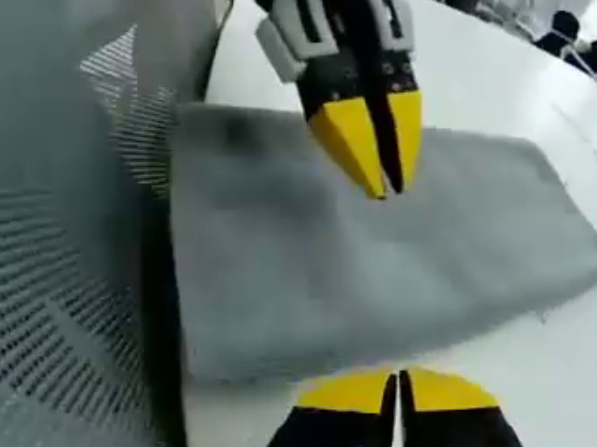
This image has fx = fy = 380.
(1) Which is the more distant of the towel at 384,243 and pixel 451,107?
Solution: Pixel 451,107 sits farther back.
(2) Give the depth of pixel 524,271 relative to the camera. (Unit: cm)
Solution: 22.9 centimetres, roughly.
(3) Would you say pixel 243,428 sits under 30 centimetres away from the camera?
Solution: yes
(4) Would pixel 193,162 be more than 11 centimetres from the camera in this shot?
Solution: yes
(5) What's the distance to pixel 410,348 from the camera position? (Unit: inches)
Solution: It's about 7.2 inches away.
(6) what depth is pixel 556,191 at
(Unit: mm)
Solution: Roughly 313 millimetres.
